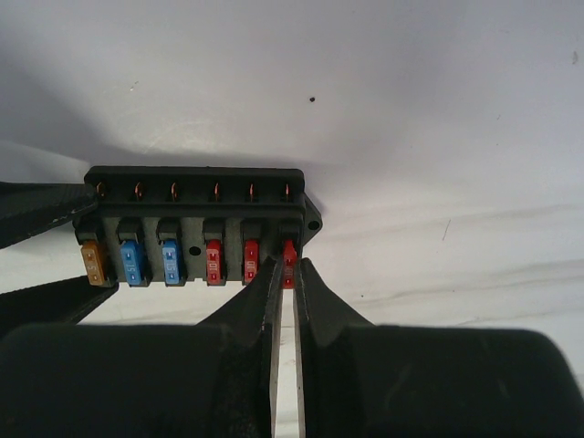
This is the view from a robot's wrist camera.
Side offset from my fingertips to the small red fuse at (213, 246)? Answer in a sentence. Relative to the jaws, the side-to-side position of the small red fuse at (213, 246) is 2.6 cm left.
